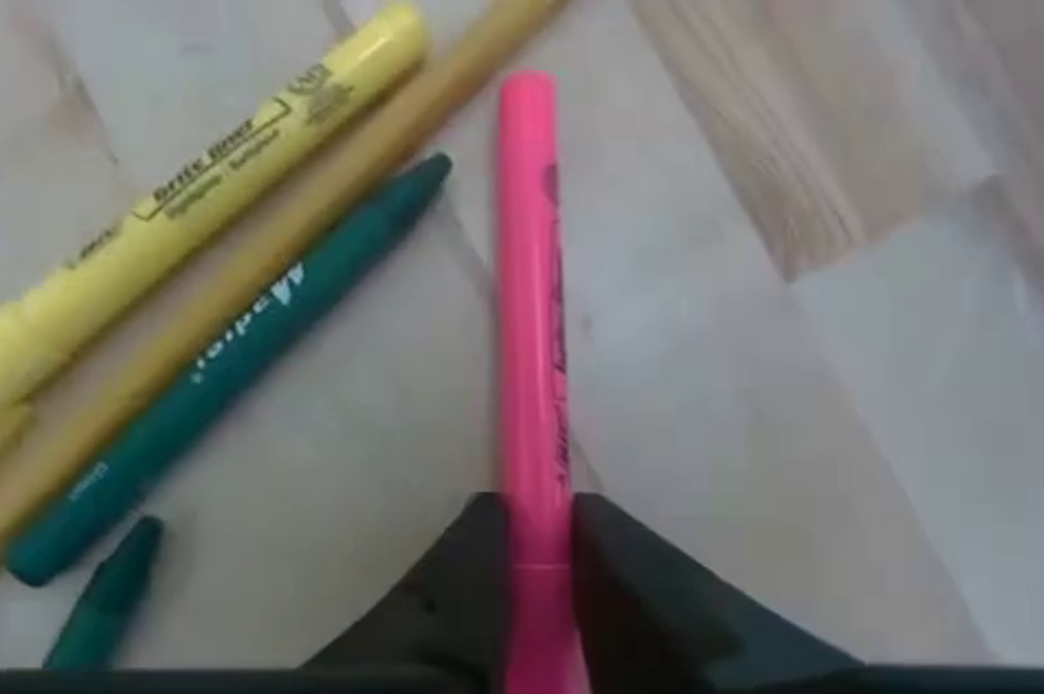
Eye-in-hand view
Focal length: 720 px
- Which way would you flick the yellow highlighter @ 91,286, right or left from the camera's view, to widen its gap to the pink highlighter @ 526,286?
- left
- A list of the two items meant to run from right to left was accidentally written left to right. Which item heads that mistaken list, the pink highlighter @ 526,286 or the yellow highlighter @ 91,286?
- the yellow highlighter
